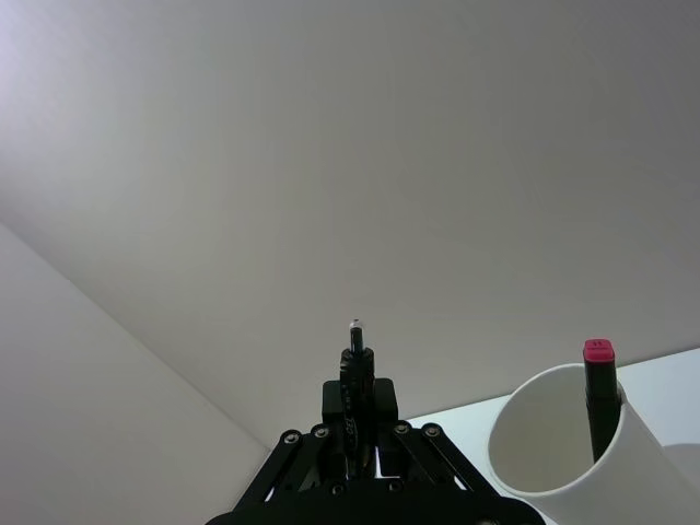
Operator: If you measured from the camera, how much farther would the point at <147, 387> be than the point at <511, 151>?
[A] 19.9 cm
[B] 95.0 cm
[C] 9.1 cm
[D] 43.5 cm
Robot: D
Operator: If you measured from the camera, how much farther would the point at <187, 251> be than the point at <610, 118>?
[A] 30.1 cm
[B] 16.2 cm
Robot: A
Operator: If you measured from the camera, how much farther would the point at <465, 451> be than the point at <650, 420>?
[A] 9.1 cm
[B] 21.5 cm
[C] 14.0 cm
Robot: C
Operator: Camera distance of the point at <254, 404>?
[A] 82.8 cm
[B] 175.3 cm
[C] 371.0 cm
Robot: A
